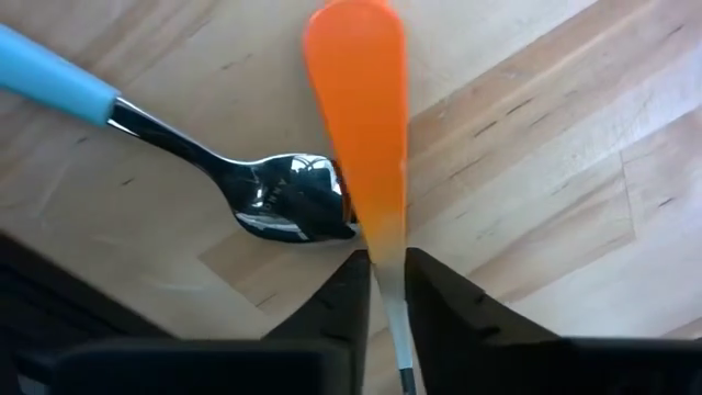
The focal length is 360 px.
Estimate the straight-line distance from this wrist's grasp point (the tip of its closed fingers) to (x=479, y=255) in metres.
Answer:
0.033

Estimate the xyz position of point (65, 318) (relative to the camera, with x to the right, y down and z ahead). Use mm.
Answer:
(-73, 30, 89)

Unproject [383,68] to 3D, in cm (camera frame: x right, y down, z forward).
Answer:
(0.6, -2.7, 7.1)

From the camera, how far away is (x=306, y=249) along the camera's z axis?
105mm

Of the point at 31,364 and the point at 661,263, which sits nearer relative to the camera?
the point at 31,364

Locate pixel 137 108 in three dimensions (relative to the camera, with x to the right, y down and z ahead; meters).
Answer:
(-0.045, -0.019, 0.074)

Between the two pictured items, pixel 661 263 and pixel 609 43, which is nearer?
pixel 609 43

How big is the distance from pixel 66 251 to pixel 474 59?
0.374 ft

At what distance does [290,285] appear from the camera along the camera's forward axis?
0.112m

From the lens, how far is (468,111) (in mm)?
89

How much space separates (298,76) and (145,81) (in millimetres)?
32

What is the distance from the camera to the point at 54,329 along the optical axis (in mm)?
86

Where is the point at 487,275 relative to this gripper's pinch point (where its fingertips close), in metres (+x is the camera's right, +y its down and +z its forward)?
(0.037, 0.007, 0.014)

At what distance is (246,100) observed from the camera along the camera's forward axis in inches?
3.12

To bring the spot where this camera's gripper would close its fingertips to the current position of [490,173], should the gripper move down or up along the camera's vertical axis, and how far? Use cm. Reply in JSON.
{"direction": "up", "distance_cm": 2.7}

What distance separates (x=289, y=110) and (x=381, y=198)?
30 millimetres

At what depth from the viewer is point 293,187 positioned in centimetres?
8.3

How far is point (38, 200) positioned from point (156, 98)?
0.040m

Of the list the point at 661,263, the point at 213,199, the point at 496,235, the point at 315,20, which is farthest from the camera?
the point at 661,263

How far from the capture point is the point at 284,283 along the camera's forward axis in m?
0.111

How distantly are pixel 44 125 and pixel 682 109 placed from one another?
161 millimetres

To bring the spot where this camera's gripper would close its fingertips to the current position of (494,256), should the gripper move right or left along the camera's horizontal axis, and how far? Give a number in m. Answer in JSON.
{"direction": "right", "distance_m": 0.037}

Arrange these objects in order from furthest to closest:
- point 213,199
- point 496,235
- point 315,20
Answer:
point 496,235 → point 213,199 → point 315,20

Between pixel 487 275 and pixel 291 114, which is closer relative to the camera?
pixel 291 114

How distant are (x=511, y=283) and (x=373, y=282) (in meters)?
0.055

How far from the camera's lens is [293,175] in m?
0.082

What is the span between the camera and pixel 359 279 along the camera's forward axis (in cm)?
8.2
